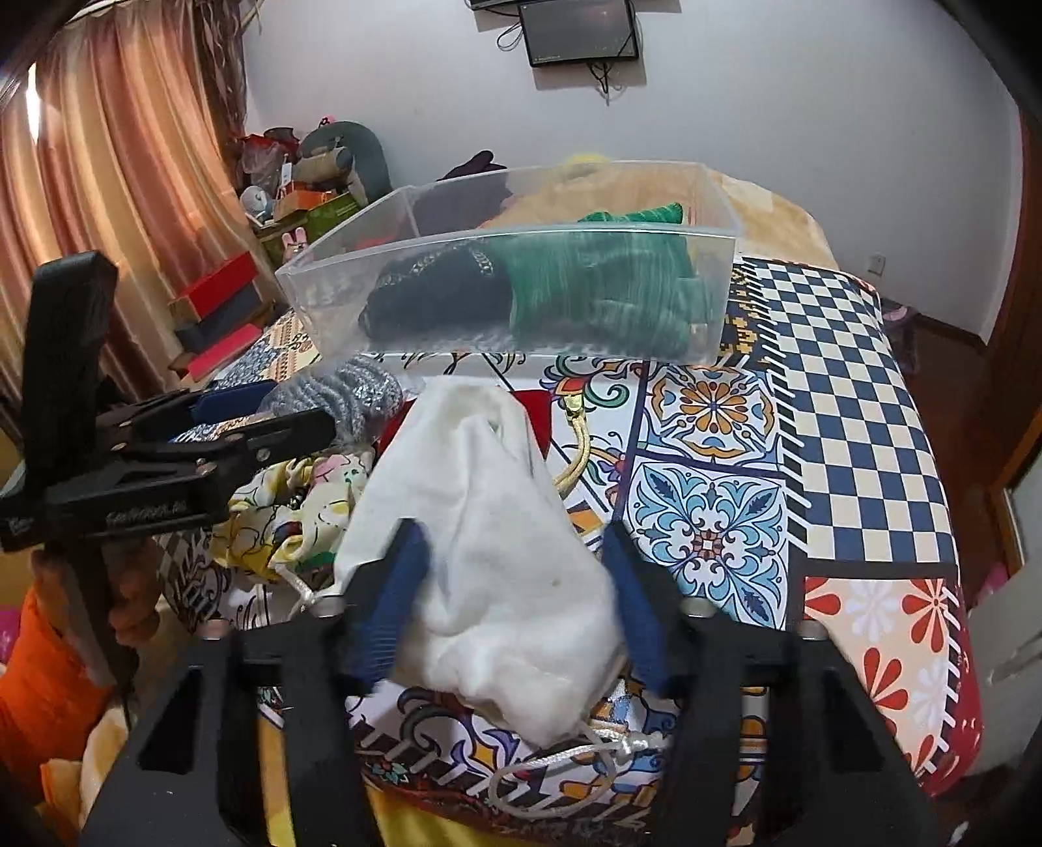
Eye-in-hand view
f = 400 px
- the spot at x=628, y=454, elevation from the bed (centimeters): 0.0
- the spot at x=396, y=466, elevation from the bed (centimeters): 3.3
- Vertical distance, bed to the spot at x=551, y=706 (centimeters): 2.3
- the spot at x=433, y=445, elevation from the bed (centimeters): 3.4
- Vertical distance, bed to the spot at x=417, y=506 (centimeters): 3.1
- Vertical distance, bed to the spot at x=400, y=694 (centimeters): 0.0
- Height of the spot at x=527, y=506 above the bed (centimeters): 3.4
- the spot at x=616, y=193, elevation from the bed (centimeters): 5.0
